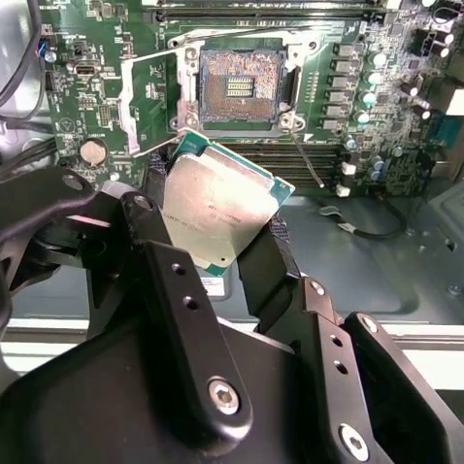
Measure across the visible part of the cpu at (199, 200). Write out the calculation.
True size ≈ 4.2 cm
Opposite edges: (165, 181), (258, 233)
Apparent size = √((258 - 165)² + (233 - 181)²) = 107 px
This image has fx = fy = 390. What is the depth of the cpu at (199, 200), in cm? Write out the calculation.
Depth = focal length × true size / apparent size = 390 × 4.2 / 107 = 15.3 cm
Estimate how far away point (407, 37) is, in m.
0.26
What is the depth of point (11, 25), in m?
0.27
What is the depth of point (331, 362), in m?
0.09
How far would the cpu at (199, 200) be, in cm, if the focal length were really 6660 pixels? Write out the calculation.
Depth = focal length × true size / apparent size = 6660 × 4.2 / 107 = 261.4 cm
